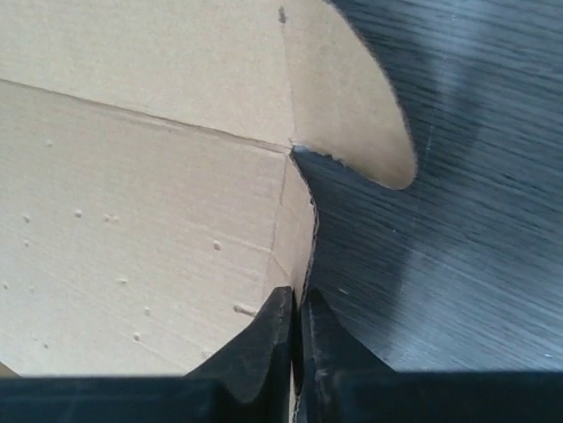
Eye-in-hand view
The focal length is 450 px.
(1) Which one is more distant from the lens: pixel (x=552, y=143) or pixel (x=53, y=9)?
Solution: I'd go with pixel (x=53, y=9).
(2) Pixel (x=266, y=296) is further than pixel (x=323, y=15) by how much?
Solution: Pixel (x=266, y=296) is farther by 4.5 centimetres.
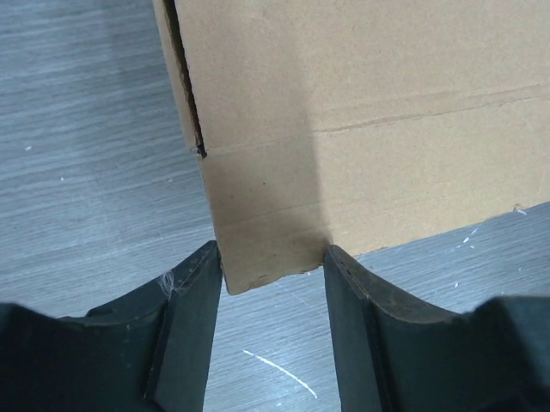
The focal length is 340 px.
(3) Which one is more distant from the lens: pixel (x=253, y=127) or pixel (x=97, y=181)?
Solution: I'd go with pixel (x=97, y=181).
(4) Pixel (x=160, y=112) is further than pixel (x=275, y=223) by how much?
Solution: Pixel (x=160, y=112) is farther by 4.8 centimetres.
